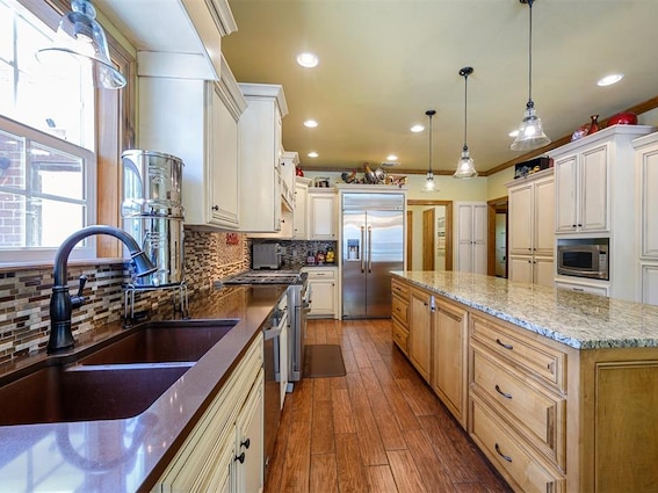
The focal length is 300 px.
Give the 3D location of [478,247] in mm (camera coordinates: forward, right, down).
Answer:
(5536, 2905, 26)

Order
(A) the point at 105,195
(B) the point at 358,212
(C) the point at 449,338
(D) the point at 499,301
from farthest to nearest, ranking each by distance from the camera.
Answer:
(B) the point at 358,212, (C) the point at 449,338, (D) the point at 499,301, (A) the point at 105,195

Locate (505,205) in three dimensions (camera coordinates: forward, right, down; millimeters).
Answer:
(5664, 3517, -802)

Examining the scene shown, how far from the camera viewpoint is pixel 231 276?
298 centimetres

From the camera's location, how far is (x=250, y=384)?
1.14 m

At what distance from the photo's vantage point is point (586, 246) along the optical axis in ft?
9.46

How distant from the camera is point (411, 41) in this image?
2089mm

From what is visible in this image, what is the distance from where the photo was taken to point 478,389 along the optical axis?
63.7 inches

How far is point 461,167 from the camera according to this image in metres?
2.74

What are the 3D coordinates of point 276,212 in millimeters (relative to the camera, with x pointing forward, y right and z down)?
(2480, -421, -277)

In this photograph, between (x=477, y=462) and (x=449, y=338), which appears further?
(x=449, y=338)

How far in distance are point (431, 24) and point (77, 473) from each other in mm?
2548

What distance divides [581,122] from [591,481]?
157 inches

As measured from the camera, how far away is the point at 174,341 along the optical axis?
1317mm

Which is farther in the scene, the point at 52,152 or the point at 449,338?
the point at 449,338

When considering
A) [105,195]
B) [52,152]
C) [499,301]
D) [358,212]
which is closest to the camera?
[52,152]

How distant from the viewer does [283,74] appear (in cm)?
258

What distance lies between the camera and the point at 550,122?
3.44 m

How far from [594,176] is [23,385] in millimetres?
4104

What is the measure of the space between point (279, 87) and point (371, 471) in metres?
2.59

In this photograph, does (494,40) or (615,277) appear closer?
(494,40)

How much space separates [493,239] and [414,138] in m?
2.88

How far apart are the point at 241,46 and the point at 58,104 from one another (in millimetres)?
1447
